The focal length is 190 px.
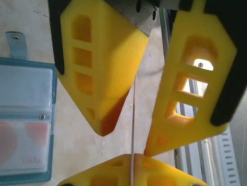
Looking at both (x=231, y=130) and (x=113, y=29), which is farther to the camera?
(x=231, y=130)

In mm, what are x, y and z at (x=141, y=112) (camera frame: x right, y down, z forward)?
(30, 32, 316)

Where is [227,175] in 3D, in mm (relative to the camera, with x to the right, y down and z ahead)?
(196, 155, 345)

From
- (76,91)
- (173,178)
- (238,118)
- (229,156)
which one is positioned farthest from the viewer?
(238,118)

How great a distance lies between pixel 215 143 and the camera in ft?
1.17

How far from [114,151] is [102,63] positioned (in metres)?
0.23

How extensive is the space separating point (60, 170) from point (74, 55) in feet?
0.70

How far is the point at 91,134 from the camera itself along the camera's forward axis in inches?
10.86

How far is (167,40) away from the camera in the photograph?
1.244ft

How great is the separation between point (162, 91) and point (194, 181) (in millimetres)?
33

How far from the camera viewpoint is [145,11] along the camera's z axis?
0.10m

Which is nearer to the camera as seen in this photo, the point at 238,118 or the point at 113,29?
the point at 113,29

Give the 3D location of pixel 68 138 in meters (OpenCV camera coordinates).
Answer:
(-0.076, 0.063, 0.264)

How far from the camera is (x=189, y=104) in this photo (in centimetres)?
6.6

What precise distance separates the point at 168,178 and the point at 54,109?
0.23m

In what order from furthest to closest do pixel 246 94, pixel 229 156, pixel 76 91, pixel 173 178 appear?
1. pixel 246 94
2. pixel 229 156
3. pixel 76 91
4. pixel 173 178

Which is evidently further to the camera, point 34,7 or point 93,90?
point 34,7

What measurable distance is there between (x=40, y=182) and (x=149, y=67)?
0.805 ft

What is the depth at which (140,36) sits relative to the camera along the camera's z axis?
0.11 m

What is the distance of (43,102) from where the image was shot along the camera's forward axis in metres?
0.26

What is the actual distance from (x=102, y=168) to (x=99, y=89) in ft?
0.11

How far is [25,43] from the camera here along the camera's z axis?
279mm

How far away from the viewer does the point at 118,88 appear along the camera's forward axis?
0.10 meters
